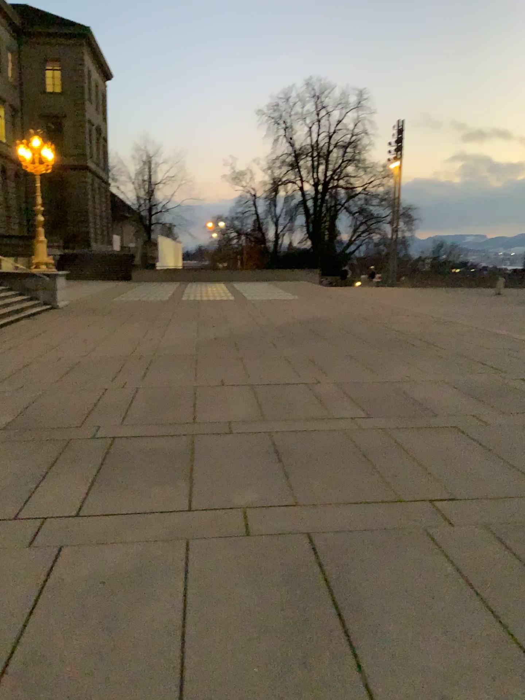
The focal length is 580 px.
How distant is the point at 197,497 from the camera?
13.6 feet

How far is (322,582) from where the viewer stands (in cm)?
306

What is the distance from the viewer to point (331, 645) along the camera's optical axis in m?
2.55

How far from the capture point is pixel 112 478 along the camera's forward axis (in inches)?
176

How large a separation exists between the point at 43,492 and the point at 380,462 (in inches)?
104

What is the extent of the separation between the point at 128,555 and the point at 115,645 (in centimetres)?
80

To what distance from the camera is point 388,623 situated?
107 inches

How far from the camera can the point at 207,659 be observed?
96.1 inches

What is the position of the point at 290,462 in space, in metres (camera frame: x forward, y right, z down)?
(4.86, 0.24, 1.00)

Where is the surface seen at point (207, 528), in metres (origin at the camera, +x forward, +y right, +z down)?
(3.68, -0.34, 1.17)

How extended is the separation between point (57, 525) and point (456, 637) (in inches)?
95.9

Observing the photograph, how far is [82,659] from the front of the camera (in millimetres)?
2459

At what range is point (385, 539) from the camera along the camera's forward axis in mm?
3508

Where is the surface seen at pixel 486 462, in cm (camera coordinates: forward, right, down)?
(479, 186, 99)

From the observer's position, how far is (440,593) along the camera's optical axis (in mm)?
2949
